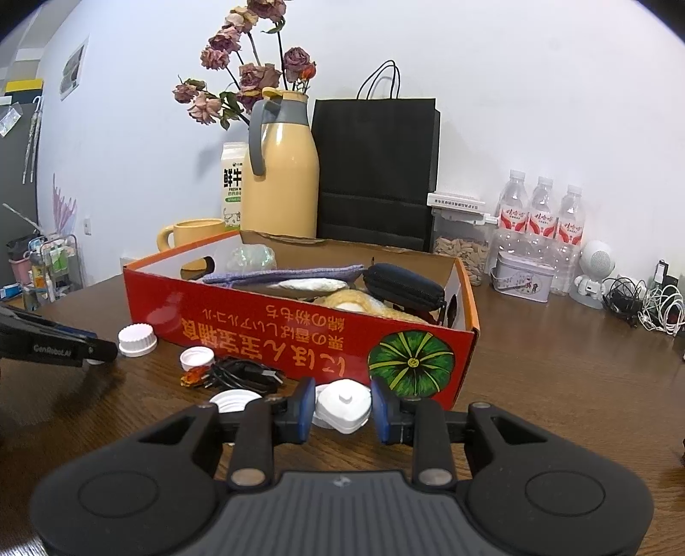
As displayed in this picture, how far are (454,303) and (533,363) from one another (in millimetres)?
112

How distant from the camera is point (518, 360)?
11.76 inches

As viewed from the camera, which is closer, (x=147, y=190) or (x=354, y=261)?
(x=354, y=261)

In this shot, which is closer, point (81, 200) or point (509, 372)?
point (509, 372)

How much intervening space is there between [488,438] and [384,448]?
0.429 feet

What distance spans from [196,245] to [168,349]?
160 mm

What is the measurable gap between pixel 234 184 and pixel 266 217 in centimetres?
17.8

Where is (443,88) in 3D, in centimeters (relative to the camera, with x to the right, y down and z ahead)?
(21.0, -46.3, 52.5)

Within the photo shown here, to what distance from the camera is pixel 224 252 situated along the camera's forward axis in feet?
1.40

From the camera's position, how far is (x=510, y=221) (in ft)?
1.74

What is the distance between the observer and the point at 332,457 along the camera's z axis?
0.585 feet

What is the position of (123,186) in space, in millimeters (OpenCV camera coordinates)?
(-883, -494, 992)

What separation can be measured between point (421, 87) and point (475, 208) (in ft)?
1.06

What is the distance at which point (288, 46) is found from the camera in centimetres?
59.5

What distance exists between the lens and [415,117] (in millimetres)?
477

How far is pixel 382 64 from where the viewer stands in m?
0.55

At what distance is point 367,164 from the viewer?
552 mm

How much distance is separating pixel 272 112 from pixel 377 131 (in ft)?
0.64

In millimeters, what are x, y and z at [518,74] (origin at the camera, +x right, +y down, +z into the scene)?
(364, -486, 447)

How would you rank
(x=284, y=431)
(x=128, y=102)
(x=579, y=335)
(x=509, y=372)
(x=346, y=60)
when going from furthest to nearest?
(x=128, y=102), (x=346, y=60), (x=579, y=335), (x=509, y=372), (x=284, y=431)

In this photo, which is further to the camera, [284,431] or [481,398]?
[481,398]

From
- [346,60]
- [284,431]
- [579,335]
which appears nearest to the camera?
[284,431]

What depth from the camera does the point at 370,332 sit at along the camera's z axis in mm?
208
